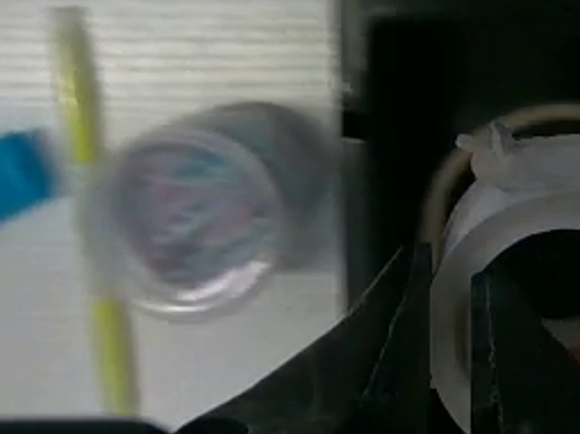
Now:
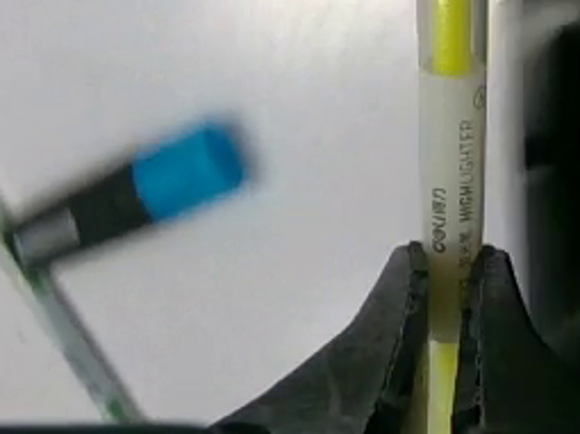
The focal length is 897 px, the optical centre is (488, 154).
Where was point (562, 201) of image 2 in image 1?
[375, 169]
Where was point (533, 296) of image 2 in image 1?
[349, 257]
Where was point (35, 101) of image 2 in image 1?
out of view
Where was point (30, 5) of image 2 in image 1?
out of view
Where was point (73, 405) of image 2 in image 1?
out of view
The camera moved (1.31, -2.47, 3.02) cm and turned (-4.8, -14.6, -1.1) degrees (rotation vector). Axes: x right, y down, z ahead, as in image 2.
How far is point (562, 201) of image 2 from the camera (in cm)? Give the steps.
Same point in image 1: (375, 169)
Lens distortion: small
Without the rotation = (375, 169) rotated by (4.8, 14.6, 1.1) degrees = (605, 93)
Disparity in y = 93 - 201 = -108 px
Pixels from centre = 93 - 154 = -61 px
Depth = (focal length × move down - pixels from centre × move ahead) / disparity = (897 × (-2.47) - (-61) × 3.02) / (-108) = (-2215.59 - (-184.22)) / (-108) = -2031.37 / (-108) = 18.8 cm
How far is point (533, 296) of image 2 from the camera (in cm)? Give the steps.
Same point in image 1: (349, 257)
Lens distortion: small
Without the rotation = (349, 257) rotated by (4.8, 14.6, 1.1) degrees = (578, 180)
Disparity in y = 180 - 296 = -116 px
Pixels from centre = 180 - 154 = 26 px
Depth = (focal length × move down - pixels from centre × move ahead) / disparity = (897 × (-2.47) - 26 × 3.02) / (-116) = (-2215.59 - 78.52) / (-116) = -2294.11 / (-116) = 19.8 cm
